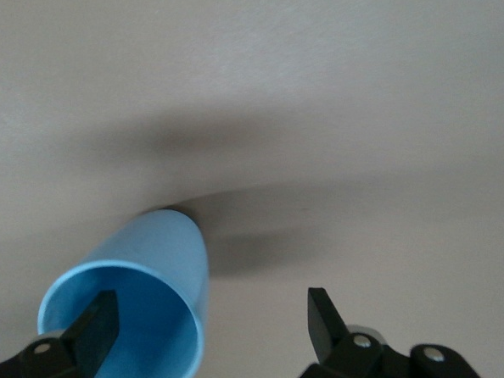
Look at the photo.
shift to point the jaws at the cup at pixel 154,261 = 27 millimeters to the left; 21 millimeters up
